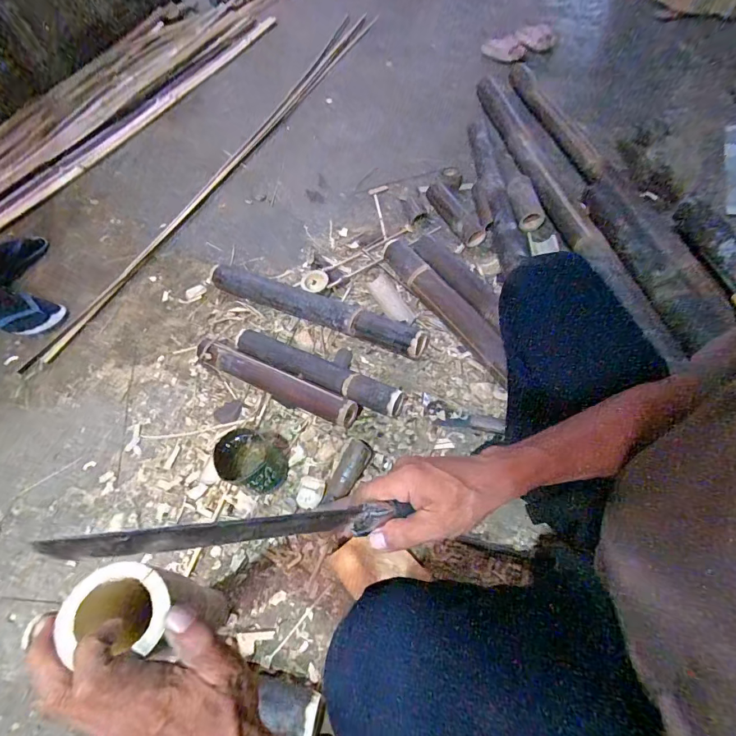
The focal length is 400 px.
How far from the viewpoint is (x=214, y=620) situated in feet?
2.258

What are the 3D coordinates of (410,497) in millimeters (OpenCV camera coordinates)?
(37, 112, 349)

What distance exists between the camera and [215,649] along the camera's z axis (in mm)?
274

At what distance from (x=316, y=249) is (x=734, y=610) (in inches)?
41.16

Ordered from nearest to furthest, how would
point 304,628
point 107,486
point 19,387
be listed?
point 304,628 < point 107,486 < point 19,387

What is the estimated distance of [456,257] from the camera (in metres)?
1.043

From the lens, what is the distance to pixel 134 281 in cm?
113.3

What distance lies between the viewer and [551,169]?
3.433ft

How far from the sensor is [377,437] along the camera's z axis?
83.8cm

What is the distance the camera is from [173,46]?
1.779 meters

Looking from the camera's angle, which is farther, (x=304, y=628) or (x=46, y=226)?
(x=46, y=226)

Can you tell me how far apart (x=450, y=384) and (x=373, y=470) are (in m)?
0.251

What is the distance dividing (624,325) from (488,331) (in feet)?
0.849

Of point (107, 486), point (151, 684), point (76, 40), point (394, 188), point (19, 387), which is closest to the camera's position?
point (151, 684)

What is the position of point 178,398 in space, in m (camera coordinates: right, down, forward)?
(-0.433, 0.069, 0.925)

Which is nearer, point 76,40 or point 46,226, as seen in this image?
point 46,226

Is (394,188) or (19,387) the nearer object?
(19,387)

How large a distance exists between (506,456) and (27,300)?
3.996ft

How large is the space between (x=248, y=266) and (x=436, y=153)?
0.856 m

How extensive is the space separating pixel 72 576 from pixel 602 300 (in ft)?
3.756

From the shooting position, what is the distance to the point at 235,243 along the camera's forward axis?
1.160m

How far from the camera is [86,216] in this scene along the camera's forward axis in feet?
4.178

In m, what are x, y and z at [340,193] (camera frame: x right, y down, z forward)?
(-0.082, -0.527, 1.225)
